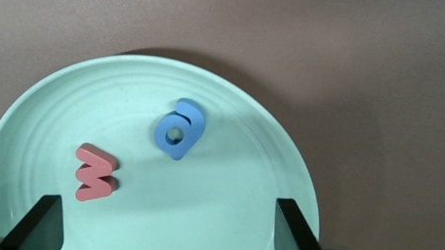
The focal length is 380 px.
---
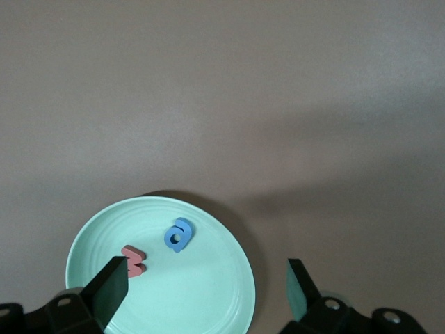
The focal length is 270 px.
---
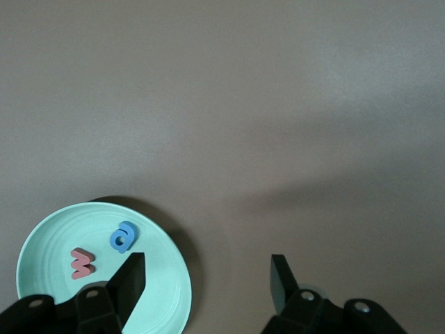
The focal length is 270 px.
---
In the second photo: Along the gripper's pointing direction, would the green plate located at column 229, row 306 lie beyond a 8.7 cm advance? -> Yes
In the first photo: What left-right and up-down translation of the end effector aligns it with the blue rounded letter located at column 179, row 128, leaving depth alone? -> Roughly 0.3 cm to the right and 2.7 cm up.
